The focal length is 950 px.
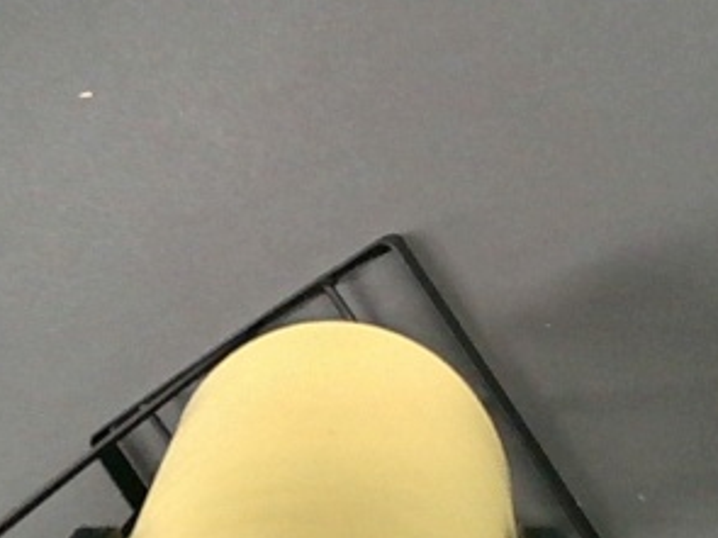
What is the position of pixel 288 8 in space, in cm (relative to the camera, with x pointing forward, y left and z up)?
(29.7, 2.2, 8.3)

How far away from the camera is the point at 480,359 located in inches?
11.96

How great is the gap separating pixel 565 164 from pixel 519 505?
0.11m

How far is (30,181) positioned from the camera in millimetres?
328

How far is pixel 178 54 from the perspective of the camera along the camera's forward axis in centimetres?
30.8

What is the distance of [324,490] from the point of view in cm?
13.6

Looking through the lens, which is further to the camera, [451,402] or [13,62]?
[13,62]

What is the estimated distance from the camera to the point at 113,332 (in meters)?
0.33

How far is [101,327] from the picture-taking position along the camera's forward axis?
1.090 feet

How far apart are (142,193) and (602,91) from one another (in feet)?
0.51

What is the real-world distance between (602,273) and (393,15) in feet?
0.34

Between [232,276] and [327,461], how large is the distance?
7.12 inches

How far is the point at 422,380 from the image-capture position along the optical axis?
0.557ft

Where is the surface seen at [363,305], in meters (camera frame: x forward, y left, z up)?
(0.309, -0.002, -0.012)

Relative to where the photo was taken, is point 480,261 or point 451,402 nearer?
point 451,402

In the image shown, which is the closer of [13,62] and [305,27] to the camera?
[305,27]

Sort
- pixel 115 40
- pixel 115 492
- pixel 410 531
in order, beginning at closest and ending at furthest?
pixel 410 531 → pixel 115 40 → pixel 115 492

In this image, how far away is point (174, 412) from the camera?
329 millimetres

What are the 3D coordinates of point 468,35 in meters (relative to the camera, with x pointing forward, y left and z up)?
(0.287, -0.033, 0.072)

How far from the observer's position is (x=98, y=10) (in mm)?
311

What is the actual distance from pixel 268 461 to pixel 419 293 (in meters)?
0.16

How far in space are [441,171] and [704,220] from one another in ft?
0.27

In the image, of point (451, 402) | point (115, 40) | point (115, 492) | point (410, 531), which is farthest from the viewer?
point (115, 492)
